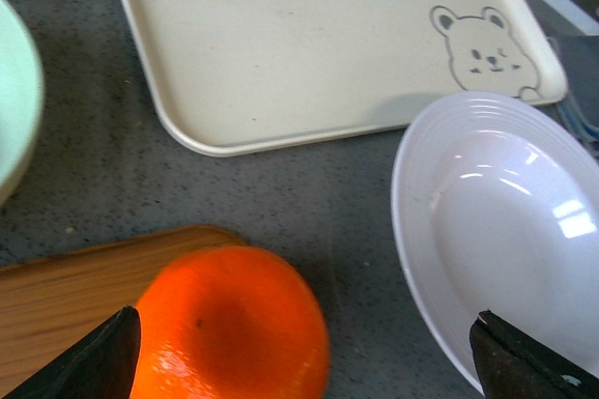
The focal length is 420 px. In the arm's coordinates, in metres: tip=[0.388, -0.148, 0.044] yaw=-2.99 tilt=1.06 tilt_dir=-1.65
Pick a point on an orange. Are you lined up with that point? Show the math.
Orange: pixel (233, 366)
Going straight down, the gripper lands at: (248, 352)
Offset right in the image ≈ -0.005 m
Offset up in the image ≈ -0.004 m
Image right, in the arm's axes = (cos(yaw), sin(yaw)) = (cos(-2.99), sin(-2.99)) = (-0.989, -0.151)
Image up, in the arm's axes = (-sin(yaw), cos(yaw)) = (0.151, -0.989)
Move = offset right × image right + offset up × image up = -0.005 × (-0.989, -0.151) + (-0.004) × (0.151, -0.989) = (0.004, 0.005) m
New position = tip + move = (0.388, -0.148) + (0.004, 0.005) = (0.392, -0.143) m
Distance to move = √(0.004² + 0.005²) = 0.006 m
Lined up (within 0.02 m)? 0.006 < 0.02, so yes
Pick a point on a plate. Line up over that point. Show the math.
Plate: pixel (496, 187)
Going straight down, the gripper lands at: (248, 352)
Offset right in the image ≈ 0.201 m
Offset up in the image ≈ 0.143 m
Image right, in the arm's axes = (cos(yaw), sin(yaw)) = (cos(-2.99), sin(-2.99)) = (-0.989, -0.151)
Image up, in the arm's axes = (-sin(yaw), cos(yaw)) = (0.151, -0.989)
Move = offset right × image right + offset up × image up = 0.201 × (-0.989, -0.151) + 0.143 × (0.151, -0.989) = (-0.177, -0.172) m
New position = tip + move = (0.388, -0.148) + (-0.177, -0.172) = (0.211, -0.320) m
Distance to move = √((-0.177)² + (-0.172)²) = 0.247 m
Already lined up (within 0.02 m)? 0.247 ≥ 0.02, so no
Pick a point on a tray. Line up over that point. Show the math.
Tray: pixel (259, 65)
Going straight down, the gripper lands at: (248, 352)
Offset right in the image ≈ 0.019 m
Offset up in the image ≈ 0.197 m
Image right, in the arm's axes = (cos(yaw), sin(yaw)) = (cos(-2.99), sin(-2.99)) = (-0.989, -0.151)
Image up, in the arm's axes = (-sin(yaw), cos(yaw)) = (0.151, -0.989)
Move = offset right × image right + offset up × image up = 0.019 × (-0.989, -0.151) + 0.197 × (0.151, -0.989) = (0.011, -0.198) m
New position = tip + move = (0.388, -0.148) + (0.011, -0.198) = (0.399, -0.346) m
Distance to move = √(0.011² + (-0.198)²) = 0.198 m
Already lined up (within 0.02 m)? 0.198 ≥ 0.02, so no
